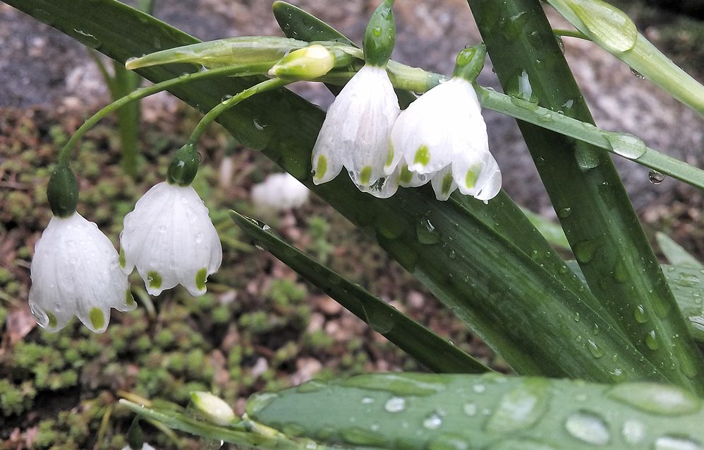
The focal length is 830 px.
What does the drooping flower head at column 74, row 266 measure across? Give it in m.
0.015 m
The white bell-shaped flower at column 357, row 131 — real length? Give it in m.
0.021 m
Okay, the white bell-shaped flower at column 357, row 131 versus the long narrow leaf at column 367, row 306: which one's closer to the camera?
the white bell-shaped flower
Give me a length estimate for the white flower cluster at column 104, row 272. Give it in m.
0.035 m
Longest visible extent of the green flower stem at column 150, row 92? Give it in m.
0.039 m
